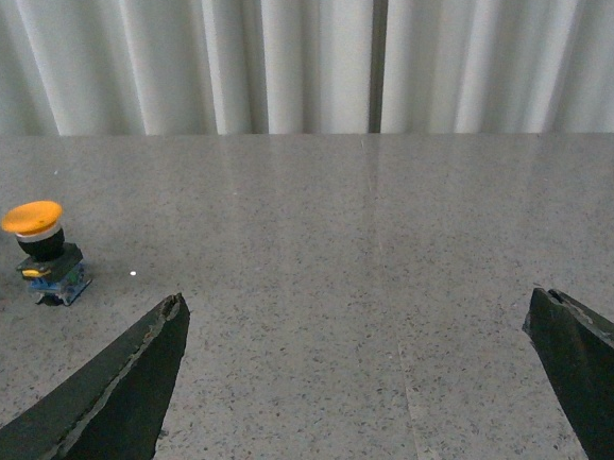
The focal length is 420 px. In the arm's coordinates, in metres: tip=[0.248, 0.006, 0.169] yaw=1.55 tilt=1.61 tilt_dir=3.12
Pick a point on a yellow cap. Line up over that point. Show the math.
Yellow cap: pixel (31, 218)
Spot straight below the gripper: below the image
Offset right in the image ~ -0.213 m
Offset up in the image ~ 0.187 m
Image right, in the arm's axes = (cos(yaw), sin(yaw)) = (cos(1.55), sin(1.55)) = (0.021, 1.000)
Image up, in the arm's axes = (-sin(yaw), cos(yaw)) = (-1.000, 0.021)
Move = offset right * image right + offset up * image up = -0.213 * (0.021, 1.000) + 0.187 * (-1.000, 0.021) = (-0.191, -0.209) m
Goal = tip + move = (0.248, 0.006) + (-0.191, -0.209) = (0.057, -0.203) m
Length of the move = sqrt((-0.191)**2 + (-0.209)**2) = 0.283 m
Lined up already (within 0.02 m)? 0.283 >= 0.02, so no
